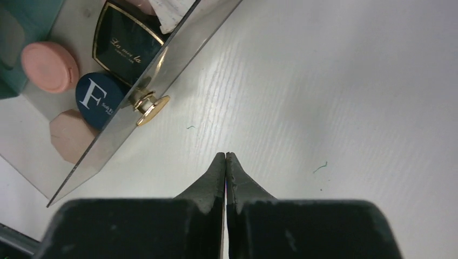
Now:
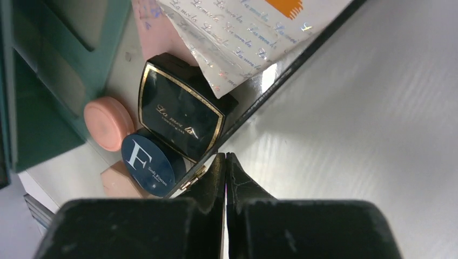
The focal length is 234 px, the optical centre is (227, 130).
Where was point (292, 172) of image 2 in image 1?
[208, 93]
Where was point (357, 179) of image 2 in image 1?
[249, 90]
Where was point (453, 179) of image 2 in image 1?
[296, 80]
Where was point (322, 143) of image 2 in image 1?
[226, 66]
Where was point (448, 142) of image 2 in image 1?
[291, 55]
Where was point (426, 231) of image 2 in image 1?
[288, 120]
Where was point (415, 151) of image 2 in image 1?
[277, 64]
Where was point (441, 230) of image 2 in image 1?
[295, 117]
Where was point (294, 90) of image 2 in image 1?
[207, 28]
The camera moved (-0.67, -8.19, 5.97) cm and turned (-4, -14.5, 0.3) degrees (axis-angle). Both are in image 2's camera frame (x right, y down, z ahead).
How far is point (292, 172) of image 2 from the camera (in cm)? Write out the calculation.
In image 1: (208, 93)
Lens distortion: small
With the camera's turn undone = (208, 93) rotated by (4, 14.5, -0.3) degrees = (268, 75)
Disparity in y = 75 - 172 = -97 px
Pixels from centre = 75 - 130 = -55 px
Depth = (focal length * move down - pixels from centre * move ahead) / disparity = (234 * (-8.19) - (-55) * 5.97) / (-97) = (-1916.46 - (-328.35)) / (-97) = -1588.11 / (-97) = 16.4 cm
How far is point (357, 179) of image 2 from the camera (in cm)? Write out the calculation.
In image 1: (249, 90)
Lens distortion: small
With the camera's turn undone = (249, 90) rotated by (4, 14.5, -0.3) degrees = (312, 70)
Disparity in y = 70 - 179 = -109 px
Pixels from centre = 70 - 130 = -60 px
Depth = (focal length * move down - pixels from centre * move ahead) / disparity = (234 * (-8.19) - (-60) * 5.97) / (-109) = (-1916.46 - (-358.2)) / (-109) = -1558.26 / (-109) = 14.3 cm
